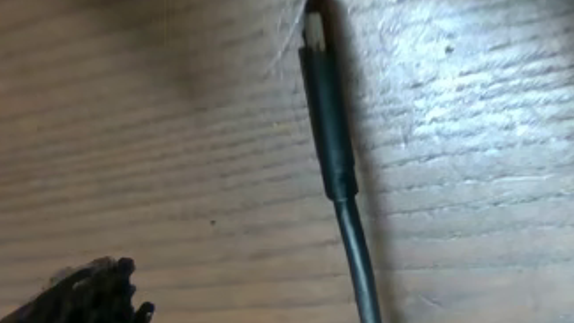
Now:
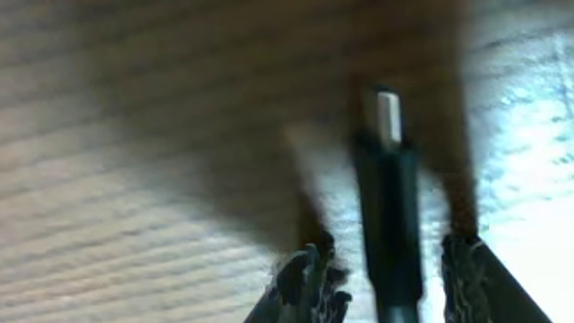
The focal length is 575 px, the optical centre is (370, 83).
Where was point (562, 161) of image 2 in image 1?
[538, 58]
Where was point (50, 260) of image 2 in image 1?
[139, 129]
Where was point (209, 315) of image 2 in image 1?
[258, 182]
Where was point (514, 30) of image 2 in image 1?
out of view
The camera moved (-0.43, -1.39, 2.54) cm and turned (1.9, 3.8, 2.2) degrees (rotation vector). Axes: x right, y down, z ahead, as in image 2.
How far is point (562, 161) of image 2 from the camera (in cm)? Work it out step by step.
Same point in image 1: (538, 58)
Lens distortion: small
Without the rotation = (538, 58) rotated by (-1.9, -3.8, -2.2) degrees = (496, 72)
Shift in y = 72 − 161 = -89 px
Pixels from centre = 72 − 83 = -11 px
Depth = (focal length × move down − pixels from centre × move ahead) / shift = (575 × (-1.39) − (-11) × 2.54) / (-89) = (-799.25 − (-27.94)) / (-89) = -771.31 / (-89) = 8.7 cm
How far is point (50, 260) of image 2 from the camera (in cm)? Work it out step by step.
Same point in image 1: (139, 129)
Lens distortion: small
Without the rotation = (139, 129) rotated by (-1.9, -3.8, -2.2) degrees = (95, 160)
Shift in y = 160 − 260 = -100 px
Pixels from centre = 160 − 83 = 77 px
Depth = (focal length × move down − pixels from centre × move ahead) / shift = (575 × (-1.39) − 77 × 2.54) / (-100) = (-799.25 − 195.58) / (-100) = -994.83 / (-100) = 9.9 cm
